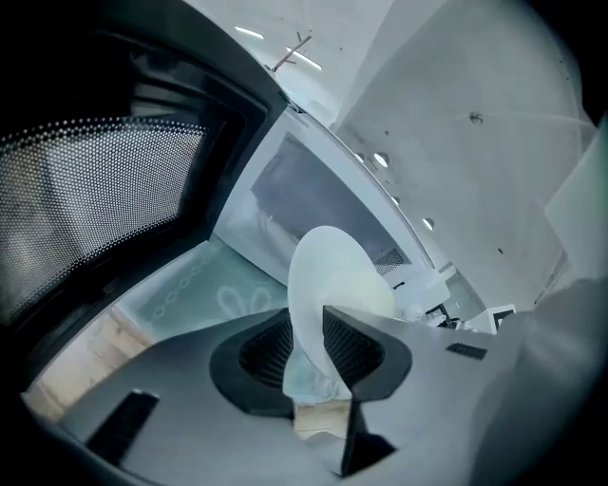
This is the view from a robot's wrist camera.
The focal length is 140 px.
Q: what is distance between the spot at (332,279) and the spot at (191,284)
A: 7.7 inches.
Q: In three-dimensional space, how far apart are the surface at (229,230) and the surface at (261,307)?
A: 5.6 inches.
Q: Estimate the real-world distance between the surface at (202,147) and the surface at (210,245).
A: 6.9 inches.
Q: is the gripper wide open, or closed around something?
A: mostly closed, around something
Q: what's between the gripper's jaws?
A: a pale round, plate-like object
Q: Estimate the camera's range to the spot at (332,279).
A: 5.5 inches.
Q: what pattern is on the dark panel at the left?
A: it's covered in a mesh of tiny dots or holes.
